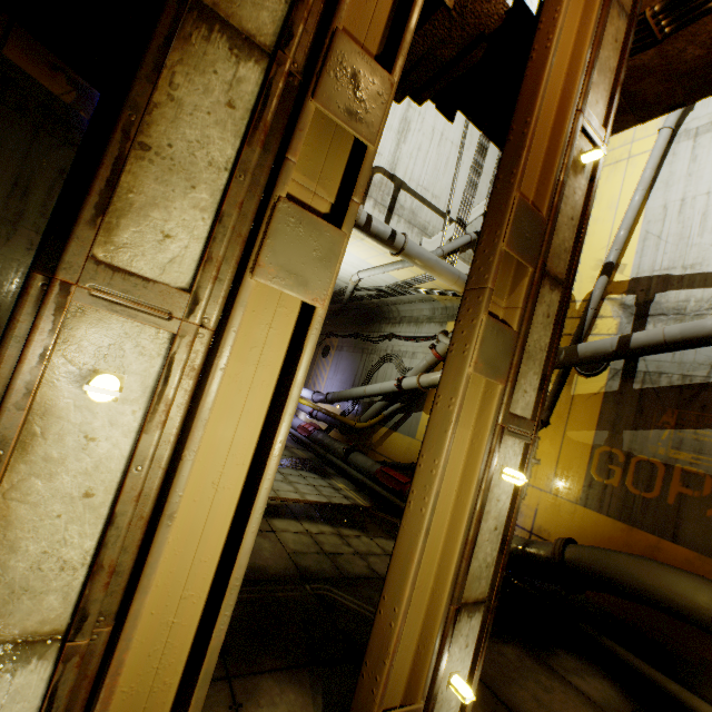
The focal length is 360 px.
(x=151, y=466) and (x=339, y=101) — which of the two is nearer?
(x=151, y=466)

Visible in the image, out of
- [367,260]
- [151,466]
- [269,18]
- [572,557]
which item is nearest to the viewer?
[151,466]

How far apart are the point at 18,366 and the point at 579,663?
7668mm

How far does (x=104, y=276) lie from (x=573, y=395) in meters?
9.84

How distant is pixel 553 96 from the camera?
3.33 m

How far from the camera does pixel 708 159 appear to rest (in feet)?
26.2

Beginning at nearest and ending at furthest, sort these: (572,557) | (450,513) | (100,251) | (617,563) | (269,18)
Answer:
(100,251) → (269,18) → (450,513) → (617,563) → (572,557)

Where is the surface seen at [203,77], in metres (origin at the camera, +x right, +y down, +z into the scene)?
(-0.75, -1.36, 1.74)

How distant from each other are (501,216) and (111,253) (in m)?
2.71

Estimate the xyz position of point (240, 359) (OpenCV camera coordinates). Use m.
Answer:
(-0.65, 0.02, 2.01)

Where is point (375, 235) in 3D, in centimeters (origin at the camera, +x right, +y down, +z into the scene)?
(46, -288, 850)

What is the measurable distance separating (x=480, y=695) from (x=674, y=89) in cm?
821

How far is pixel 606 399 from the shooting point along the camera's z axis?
8195 mm

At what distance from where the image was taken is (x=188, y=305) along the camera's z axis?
1.72 m

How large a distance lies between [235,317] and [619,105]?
6800mm

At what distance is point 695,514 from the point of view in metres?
6.47

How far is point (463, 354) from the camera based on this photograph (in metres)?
2.79

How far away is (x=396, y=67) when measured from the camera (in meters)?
2.22

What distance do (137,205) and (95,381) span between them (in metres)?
0.82

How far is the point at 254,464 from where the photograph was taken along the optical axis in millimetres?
2090

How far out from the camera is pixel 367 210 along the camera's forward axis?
8.92 metres

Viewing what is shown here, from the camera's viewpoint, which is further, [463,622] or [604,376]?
[604,376]
